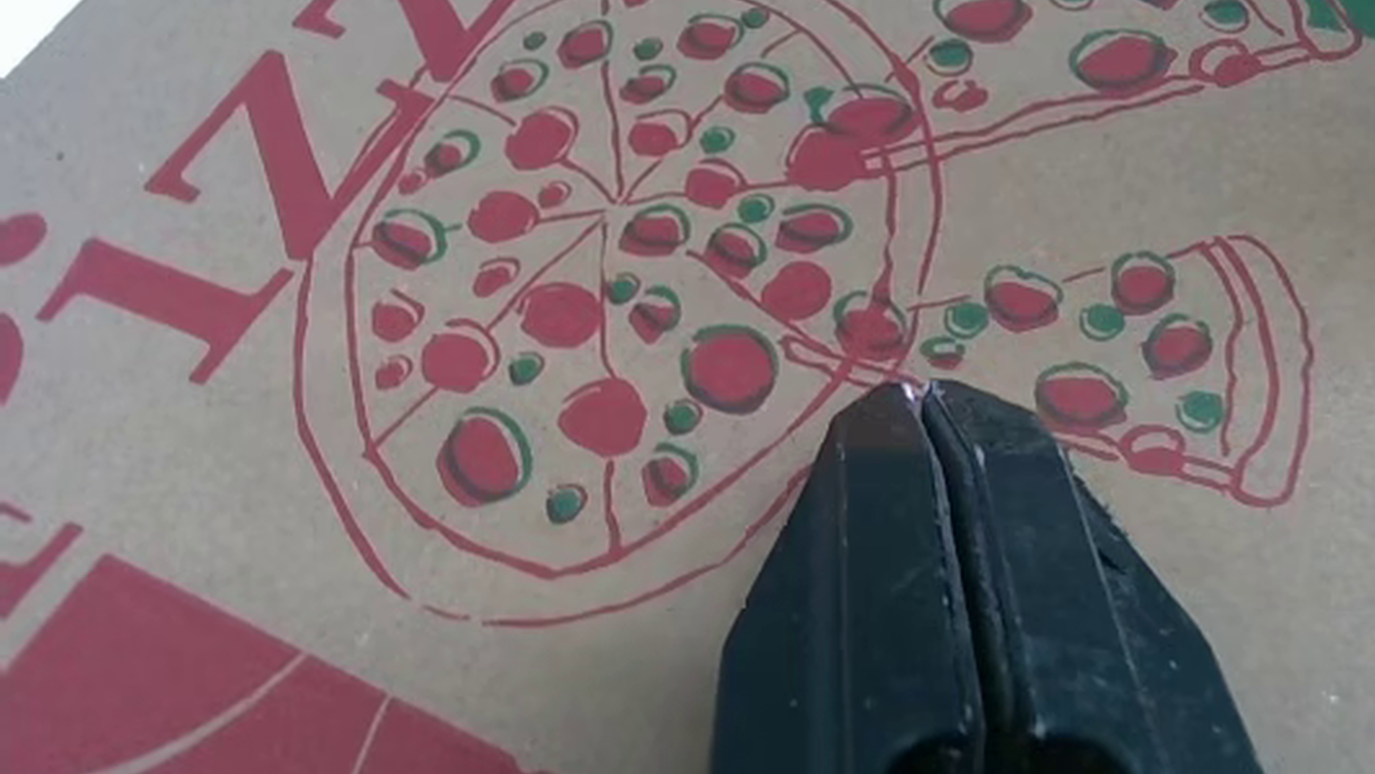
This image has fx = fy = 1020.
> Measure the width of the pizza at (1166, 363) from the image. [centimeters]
Roughly 3.6 centimeters
